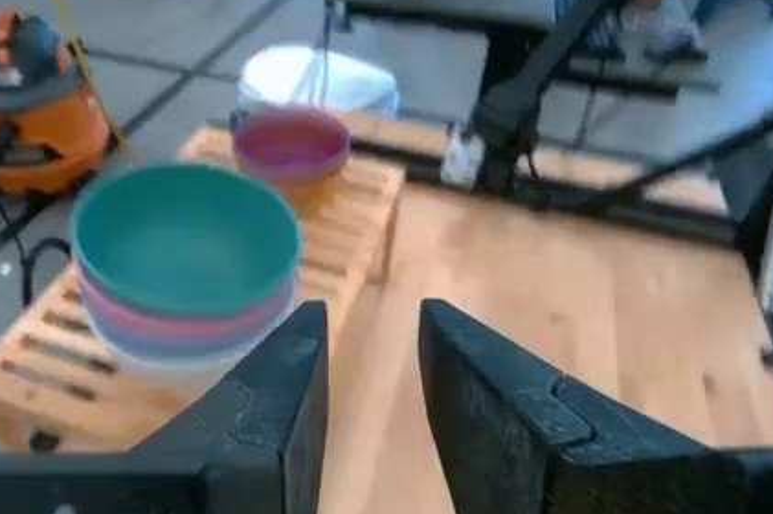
sideways alignment to the pink bowl at (x=169, y=327) = Left 10.3 centimetres
sideways alignment to the teal bowl at (x=186, y=241) = Left 11.6 centimetres
remaining gripper advance to the pink bowl at (x=169, y=327) = 20.9 centimetres
